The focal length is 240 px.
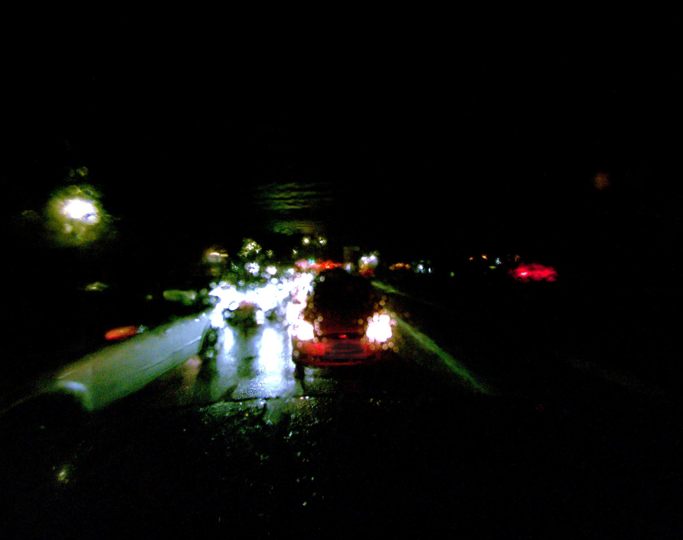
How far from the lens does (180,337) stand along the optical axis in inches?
138

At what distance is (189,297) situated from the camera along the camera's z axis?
13.9 feet

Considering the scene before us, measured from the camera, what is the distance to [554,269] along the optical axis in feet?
10.4

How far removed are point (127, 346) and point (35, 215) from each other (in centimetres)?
1233

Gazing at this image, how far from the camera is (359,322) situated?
152 inches

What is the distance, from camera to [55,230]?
10.0 m

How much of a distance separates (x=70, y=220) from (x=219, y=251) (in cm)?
1354

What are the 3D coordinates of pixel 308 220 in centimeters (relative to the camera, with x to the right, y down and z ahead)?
(-237, -358, 1648)

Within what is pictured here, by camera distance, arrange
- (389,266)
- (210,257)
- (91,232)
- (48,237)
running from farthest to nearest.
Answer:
(389,266), (210,257), (91,232), (48,237)

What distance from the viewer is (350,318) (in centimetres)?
407

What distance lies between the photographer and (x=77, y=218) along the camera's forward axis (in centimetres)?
1093

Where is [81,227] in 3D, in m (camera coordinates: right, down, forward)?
(-12.06, -2.10, 11.05)

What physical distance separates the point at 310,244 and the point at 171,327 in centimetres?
7752

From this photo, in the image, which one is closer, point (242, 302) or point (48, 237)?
point (242, 302)

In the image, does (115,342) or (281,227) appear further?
(281,227)

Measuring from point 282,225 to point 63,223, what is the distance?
36.7 feet

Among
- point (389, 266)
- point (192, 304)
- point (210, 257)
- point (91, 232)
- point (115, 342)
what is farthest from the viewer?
point (389, 266)

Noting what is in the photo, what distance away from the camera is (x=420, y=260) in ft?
204

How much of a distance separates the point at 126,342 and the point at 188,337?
1209 mm

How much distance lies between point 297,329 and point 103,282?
46.1 ft

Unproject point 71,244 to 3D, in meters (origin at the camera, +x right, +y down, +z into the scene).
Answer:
(-12.07, -1.26, 10.66)

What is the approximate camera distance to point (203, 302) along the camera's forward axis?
443 centimetres

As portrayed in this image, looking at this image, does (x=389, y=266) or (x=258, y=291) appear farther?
(x=389, y=266)
